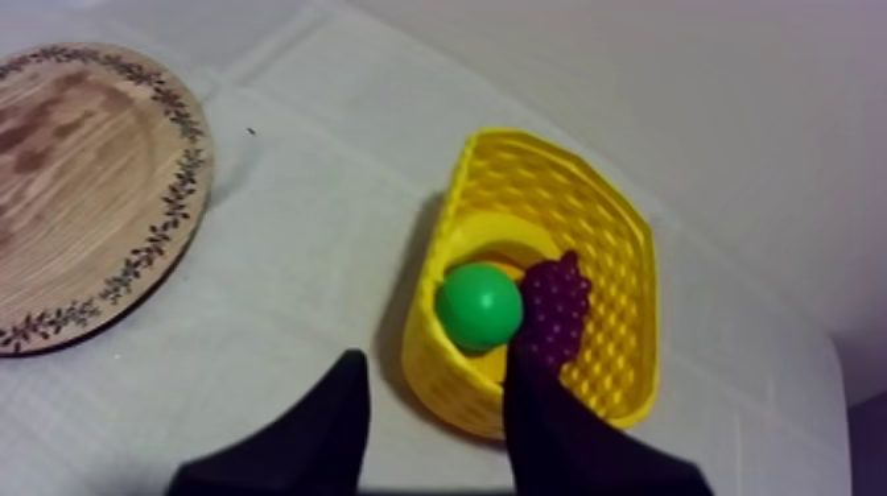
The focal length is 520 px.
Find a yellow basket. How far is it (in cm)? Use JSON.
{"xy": [622, 224], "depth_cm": 41.2}
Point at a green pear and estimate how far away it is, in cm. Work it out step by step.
Location: (479, 306)
Edge pixels: (460, 267), (499, 346)
Apparent size = √((499 − 460)² + (346 − 267)²) = 88 px
Actual size ≈ 6.2 cm
Depth = focal length × actual size / apparent size = 520 × 6.2 / 88 = 36.6 cm
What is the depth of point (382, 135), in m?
0.464
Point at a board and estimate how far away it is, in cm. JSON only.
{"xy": [81, 185], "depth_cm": 30.9}
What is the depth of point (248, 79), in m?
0.430
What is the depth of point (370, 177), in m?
0.434
